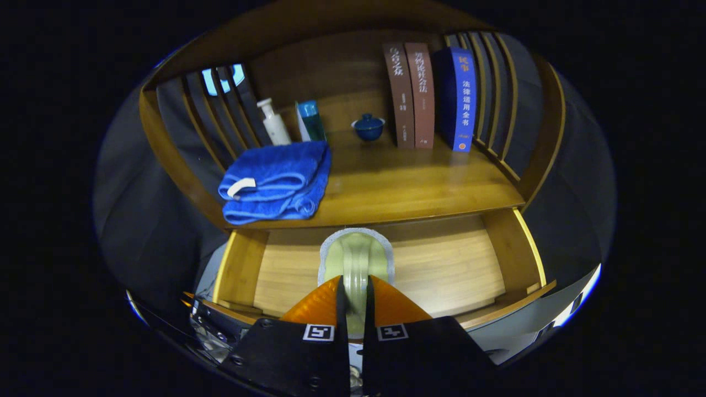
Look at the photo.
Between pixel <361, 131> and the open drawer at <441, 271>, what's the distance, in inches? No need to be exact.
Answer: About 14 inches.
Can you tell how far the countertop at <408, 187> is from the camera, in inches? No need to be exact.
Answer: 11 inches from the camera.
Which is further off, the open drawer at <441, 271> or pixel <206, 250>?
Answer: Pixel <206, 250> sits farther back.
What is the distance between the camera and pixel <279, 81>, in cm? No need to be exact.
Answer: Roughly 33 centimetres.
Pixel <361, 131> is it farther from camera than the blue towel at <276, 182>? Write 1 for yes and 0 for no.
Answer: 1
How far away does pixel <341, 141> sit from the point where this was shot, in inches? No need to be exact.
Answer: Approximately 16 inches.
